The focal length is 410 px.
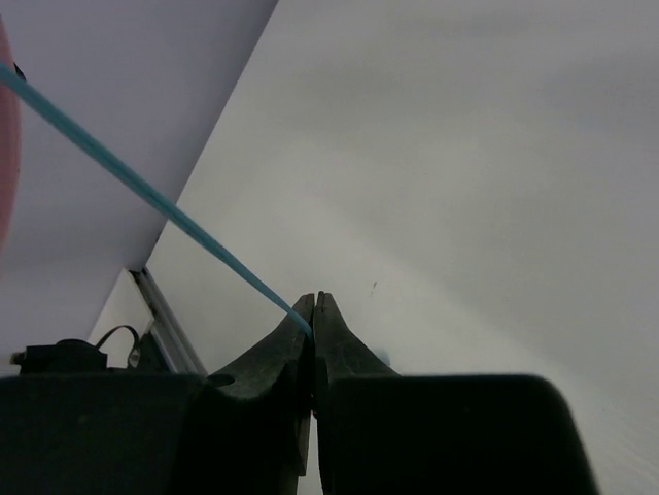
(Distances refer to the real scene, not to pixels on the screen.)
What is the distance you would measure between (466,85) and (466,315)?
7.15 inches

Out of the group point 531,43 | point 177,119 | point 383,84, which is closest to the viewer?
point 531,43

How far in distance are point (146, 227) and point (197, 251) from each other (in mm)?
205

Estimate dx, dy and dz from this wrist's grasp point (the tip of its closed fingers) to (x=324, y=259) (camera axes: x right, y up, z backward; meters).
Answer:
(-0.001, 0.011, -0.224)

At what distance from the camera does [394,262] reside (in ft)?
1.042

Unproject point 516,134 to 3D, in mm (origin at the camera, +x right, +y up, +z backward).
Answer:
(127, 79, -277)

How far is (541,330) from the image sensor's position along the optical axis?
0.231 metres

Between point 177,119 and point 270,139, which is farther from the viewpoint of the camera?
point 177,119

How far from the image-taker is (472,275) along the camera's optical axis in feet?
0.886

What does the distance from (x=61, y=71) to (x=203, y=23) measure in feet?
0.707

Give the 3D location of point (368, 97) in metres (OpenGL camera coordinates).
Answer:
(0.036, 0.150, -0.398)

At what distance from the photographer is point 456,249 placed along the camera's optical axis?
0.931ft

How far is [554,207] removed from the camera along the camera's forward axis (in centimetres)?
24.6

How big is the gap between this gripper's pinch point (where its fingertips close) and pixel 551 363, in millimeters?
152

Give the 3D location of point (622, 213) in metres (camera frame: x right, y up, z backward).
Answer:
(0.159, 0.020, -0.220)

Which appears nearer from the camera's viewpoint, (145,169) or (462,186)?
(462,186)

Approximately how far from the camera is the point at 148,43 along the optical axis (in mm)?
596

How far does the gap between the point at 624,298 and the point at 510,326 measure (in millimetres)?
60

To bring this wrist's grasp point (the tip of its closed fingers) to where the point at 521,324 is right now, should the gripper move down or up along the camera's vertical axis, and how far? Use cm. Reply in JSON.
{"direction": "down", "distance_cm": 2.4}

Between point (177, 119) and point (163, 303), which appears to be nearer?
point (163, 303)

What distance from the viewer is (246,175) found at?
1.705 ft

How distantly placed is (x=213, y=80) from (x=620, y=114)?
1.962 ft

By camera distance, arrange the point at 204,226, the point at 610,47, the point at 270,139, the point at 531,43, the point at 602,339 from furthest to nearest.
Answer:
the point at 204,226 → the point at 270,139 → the point at 531,43 → the point at 610,47 → the point at 602,339

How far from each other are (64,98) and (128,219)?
199 millimetres

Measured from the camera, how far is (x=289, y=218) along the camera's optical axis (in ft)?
1.404

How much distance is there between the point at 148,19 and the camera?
585mm

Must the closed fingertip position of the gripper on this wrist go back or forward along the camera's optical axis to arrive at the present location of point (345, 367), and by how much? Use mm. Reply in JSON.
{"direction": "back", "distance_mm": 68}
